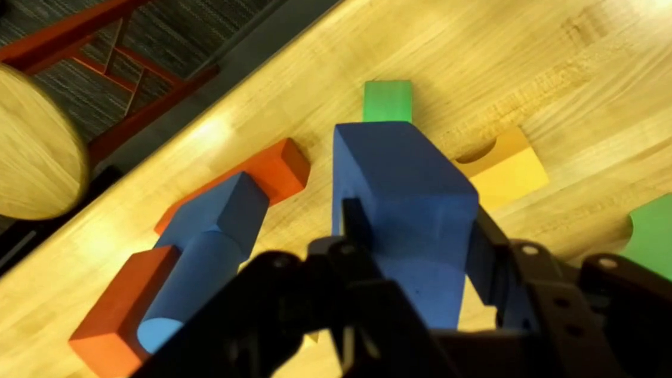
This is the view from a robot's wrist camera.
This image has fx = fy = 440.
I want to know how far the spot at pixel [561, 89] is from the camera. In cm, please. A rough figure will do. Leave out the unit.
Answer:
33
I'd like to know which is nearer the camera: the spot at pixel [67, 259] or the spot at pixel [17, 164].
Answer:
spot at pixel [67, 259]
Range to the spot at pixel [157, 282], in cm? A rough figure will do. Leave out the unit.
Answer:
28
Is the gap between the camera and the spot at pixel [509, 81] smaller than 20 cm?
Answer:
No.
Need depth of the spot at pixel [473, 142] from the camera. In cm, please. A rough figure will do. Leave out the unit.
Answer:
37
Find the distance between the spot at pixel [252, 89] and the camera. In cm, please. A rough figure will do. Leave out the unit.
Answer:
36
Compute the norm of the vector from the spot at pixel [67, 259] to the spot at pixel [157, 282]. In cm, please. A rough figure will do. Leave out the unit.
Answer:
29
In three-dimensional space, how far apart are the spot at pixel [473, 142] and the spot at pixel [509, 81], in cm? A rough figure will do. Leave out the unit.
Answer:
6
